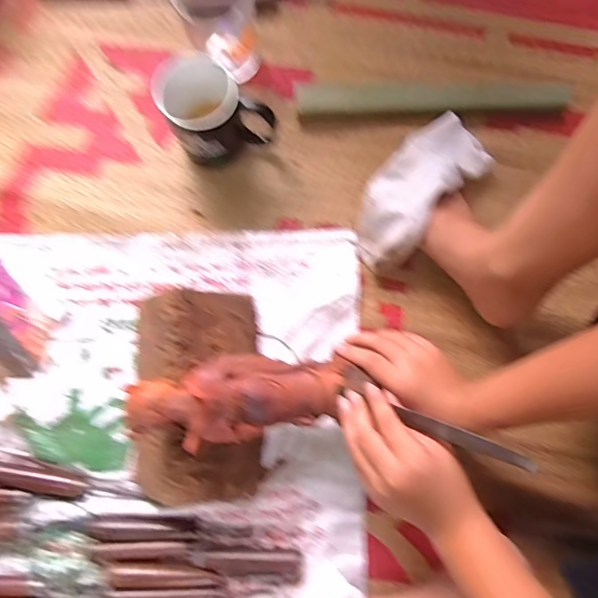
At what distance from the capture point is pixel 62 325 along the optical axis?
0.499 metres

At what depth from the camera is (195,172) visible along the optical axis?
542 mm

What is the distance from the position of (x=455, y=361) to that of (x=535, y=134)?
297 mm

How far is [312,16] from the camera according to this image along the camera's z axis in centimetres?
56.8

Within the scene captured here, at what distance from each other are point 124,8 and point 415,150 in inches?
16.43

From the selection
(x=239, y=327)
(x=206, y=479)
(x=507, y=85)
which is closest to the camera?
(x=206, y=479)

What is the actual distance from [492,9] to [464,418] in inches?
20.67

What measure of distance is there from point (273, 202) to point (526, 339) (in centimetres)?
33.6

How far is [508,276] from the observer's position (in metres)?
0.409

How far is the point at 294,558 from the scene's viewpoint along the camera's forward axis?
0.460 m

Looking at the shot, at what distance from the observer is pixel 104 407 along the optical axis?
1.611 ft

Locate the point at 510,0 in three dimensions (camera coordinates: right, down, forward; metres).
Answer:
(0.275, -0.388, 0.569)

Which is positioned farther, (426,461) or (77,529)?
(77,529)

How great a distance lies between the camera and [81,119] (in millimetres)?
557

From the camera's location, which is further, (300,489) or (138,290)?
(138,290)

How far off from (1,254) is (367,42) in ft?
1.672

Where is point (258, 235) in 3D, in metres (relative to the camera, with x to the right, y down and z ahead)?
(-0.046, -0.073, 0.512)

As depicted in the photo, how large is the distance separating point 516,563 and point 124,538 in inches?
14.48

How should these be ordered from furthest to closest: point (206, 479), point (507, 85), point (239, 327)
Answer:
point (507, 85) → point (239, 327) → point (206, 479)

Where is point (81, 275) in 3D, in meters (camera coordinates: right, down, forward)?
(-0.245, -0.026, 0.510)

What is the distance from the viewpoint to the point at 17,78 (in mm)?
563

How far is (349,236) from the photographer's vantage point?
1.704ft
